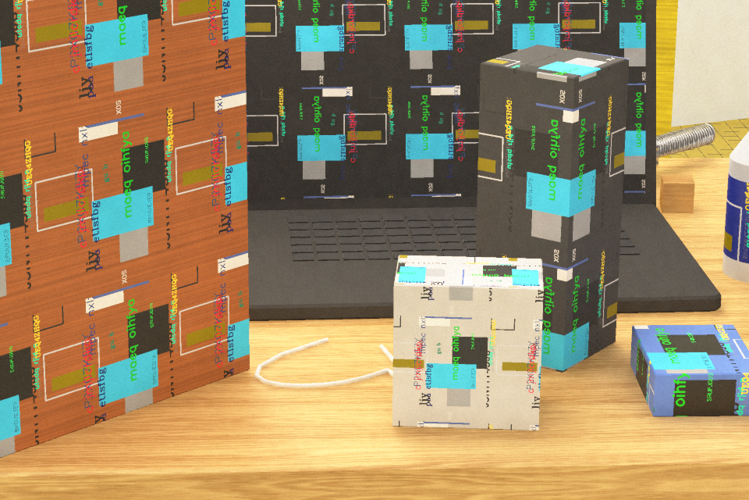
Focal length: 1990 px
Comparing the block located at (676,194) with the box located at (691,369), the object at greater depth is the block.
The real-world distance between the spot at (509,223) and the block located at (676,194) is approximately 1.2 ft.
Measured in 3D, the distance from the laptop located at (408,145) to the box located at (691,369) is 1.5 ft.
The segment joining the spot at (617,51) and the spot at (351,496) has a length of 1.9 ft.
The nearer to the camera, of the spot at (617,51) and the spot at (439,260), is the spot at (439,260).
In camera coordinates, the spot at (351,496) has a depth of 3.8 ft.
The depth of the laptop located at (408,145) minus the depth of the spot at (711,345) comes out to 1.1 ft.
